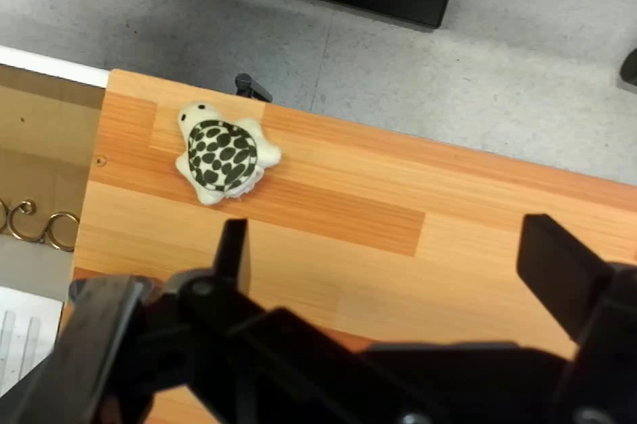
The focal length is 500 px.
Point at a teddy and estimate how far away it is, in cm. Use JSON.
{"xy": [222, 155], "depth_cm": 32.0}
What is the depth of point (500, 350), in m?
0.10
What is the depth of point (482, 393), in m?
0.08
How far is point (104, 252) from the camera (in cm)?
35.1
